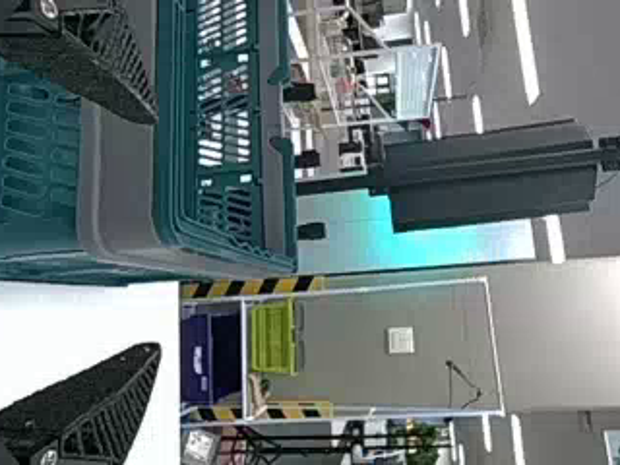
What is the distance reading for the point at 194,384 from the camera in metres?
1.722

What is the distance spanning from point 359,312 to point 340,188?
88.9 centimetres

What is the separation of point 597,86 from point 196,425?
3.390 metres

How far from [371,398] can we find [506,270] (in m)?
0.922

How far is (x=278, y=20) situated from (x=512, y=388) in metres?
1.991

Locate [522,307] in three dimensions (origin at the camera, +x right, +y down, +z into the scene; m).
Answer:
(1.029, 0.361, 1.989)

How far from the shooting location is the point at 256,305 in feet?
6.490

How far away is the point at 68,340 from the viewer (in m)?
0.523

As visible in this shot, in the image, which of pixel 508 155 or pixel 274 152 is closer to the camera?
pixel 274 152

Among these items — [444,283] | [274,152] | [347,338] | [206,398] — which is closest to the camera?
[274,152]

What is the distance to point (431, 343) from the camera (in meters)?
2.049

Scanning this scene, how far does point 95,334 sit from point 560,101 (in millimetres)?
3950

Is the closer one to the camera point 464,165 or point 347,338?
point 464,165

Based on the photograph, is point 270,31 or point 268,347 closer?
point 270,31

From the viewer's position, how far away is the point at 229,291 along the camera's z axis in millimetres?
2299

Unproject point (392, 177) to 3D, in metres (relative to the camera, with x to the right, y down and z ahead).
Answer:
(0.284, -0.190, 1.436)

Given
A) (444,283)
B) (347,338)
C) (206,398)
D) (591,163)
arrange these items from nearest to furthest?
(591,163) < (206,398) < (444,283) < (347,338)

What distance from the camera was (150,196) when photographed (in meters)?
0.261

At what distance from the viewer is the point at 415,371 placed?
204.5 cm

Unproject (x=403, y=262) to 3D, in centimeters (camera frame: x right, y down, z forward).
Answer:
(48.7, 15.5, 215.7)

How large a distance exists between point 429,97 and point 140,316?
6.421 feet

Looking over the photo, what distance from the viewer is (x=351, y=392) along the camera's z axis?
210.3 centimetres

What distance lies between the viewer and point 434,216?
1508 millimetres
